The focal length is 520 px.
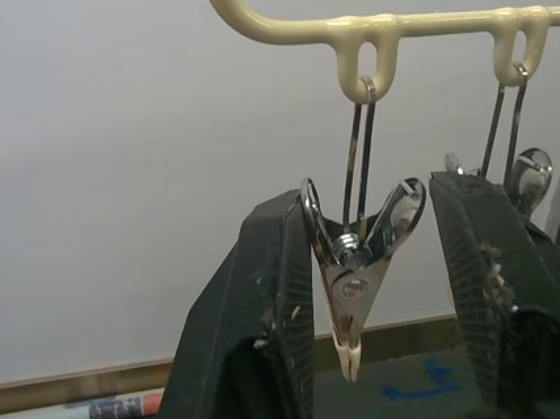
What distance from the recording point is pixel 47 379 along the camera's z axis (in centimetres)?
88.0

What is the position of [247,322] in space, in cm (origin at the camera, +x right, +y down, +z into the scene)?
(-0.4, 1.5, 6.9)

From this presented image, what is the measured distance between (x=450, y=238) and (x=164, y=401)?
50 millimetres

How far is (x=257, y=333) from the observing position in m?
0.068

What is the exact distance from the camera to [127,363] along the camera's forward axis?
91.7 cm

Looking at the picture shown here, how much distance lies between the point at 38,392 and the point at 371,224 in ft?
3.011

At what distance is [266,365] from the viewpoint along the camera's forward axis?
6.8 cm

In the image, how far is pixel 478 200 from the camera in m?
0.081

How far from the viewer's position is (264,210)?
0.096 meters

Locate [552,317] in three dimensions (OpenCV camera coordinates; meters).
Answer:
(0.034, 0.013, 0.062)

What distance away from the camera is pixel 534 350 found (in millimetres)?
64

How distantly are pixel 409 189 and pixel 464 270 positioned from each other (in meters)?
0.030

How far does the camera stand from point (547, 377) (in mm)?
65

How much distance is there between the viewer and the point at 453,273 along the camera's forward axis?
85 mm

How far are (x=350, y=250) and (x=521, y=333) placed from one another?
0.049 metres

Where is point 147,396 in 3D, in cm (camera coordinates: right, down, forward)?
(-20.7, 29.4, 86.9)
